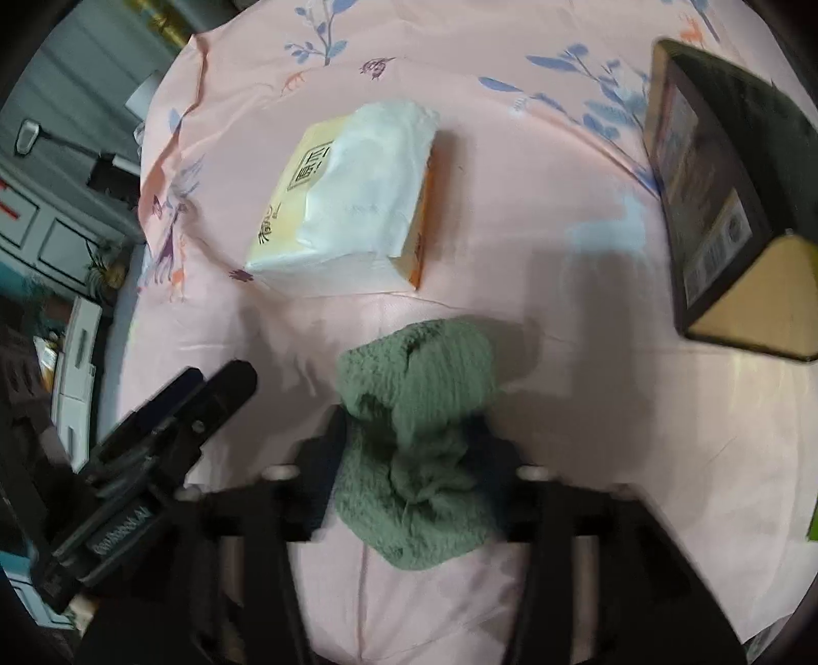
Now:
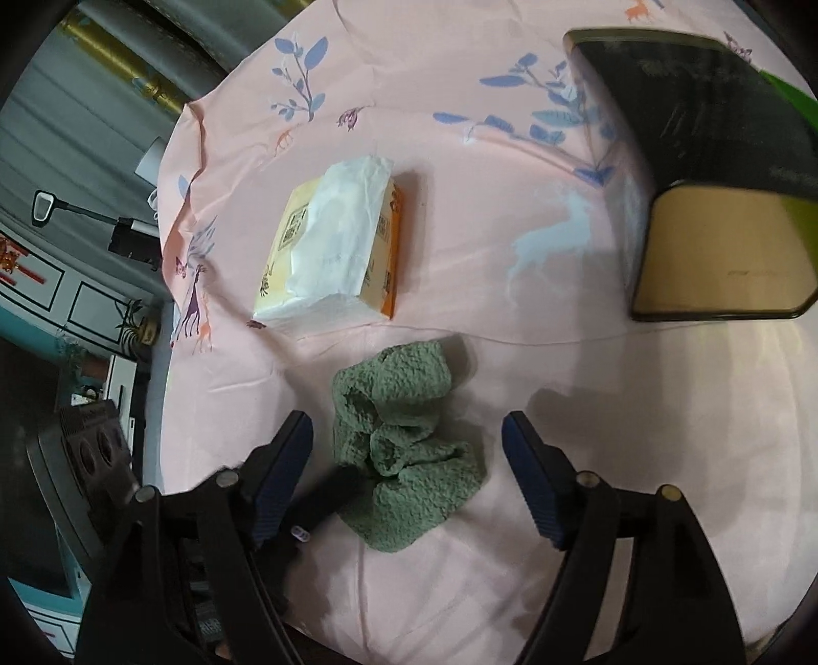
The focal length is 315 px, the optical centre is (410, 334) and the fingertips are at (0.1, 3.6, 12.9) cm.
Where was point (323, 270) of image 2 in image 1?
[353, 220]
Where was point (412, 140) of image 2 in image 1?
[451, 100]
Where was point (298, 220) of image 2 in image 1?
[318, 158]
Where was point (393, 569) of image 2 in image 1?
[403, 581]
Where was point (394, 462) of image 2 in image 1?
[427, 482]
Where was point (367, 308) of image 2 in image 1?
[394, 274]
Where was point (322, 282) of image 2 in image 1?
[350, 234]
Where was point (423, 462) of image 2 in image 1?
[461, 486]
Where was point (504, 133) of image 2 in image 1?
[562, 114]
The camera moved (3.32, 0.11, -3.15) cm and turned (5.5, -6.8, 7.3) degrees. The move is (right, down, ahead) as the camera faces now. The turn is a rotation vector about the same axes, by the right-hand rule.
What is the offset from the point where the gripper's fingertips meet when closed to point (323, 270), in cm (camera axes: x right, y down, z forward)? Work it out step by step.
In image 1: (353, 220)
Lens distortion: small
Corrected for the turn = (353, 220) rotated by (-5.5, 6.8, -7.3) degrees = (380, 260)
Parallax in x = 380 - 323 = 57 px
Pixels from centre = 380 - 410 = -30 px
Depth = (focal length * move right - pixels from centre * move ahead) / parallax = (315 * 3.32 - (-30) * (-3.15)) / 57 = (1045.8 - 94.5) / 57 = 951.3 / 57 = 16.7 cm
Right of the camera ≈ -4.8 cm
Down from the camera ≈ -3.6 cm
Offset = (right, down, depth) - fingertips = (-4.8, -3.6, 16.7) - (0.1, 3.6, 12.9) = (-4.9, -7.2, 3.8) cm
Between the fingers? no
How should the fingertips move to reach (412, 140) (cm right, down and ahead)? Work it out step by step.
In image 1: (451, 100)
Lens distortion: noticeable, but triangulation still works here
Corrected for the turn = (451, 100) rotated by (-5.5, 6.8, -7.3) degrees = (459, 135)
Parallax in x = 459 - 412 = 47 px
Pixels from centre = 459 - 410 = 49 px
Depth = (focal length * move right - pixels from centre * move ahead) / parallax = (315 * 3.32 - 49 * (-3.15)) / 47 = (1045.8 - (-154.35)) / 47 = 1200.15 / 47 = 25.5 cm
Right of the camera ≈ 0.2 cm
Down from the camera ≈ -18.2 cm
Offset = (right, down, depth) - fingertips = (0.2, -18.2, 25.5) - (0.1, 3.6, 12.9) = (0.1, -21.8, 12.6) cm
Between the fingers? no
